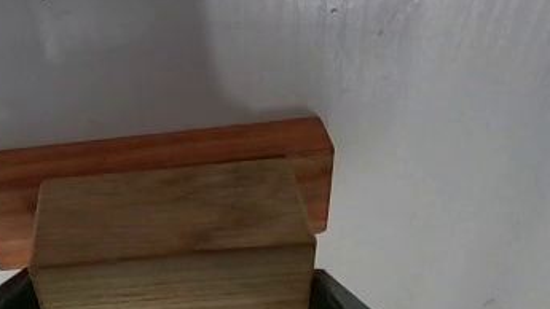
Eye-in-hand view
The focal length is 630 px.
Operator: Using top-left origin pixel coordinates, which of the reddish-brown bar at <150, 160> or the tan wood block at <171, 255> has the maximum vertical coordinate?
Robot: the tan wood block
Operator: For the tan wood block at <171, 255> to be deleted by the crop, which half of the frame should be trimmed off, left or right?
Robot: left
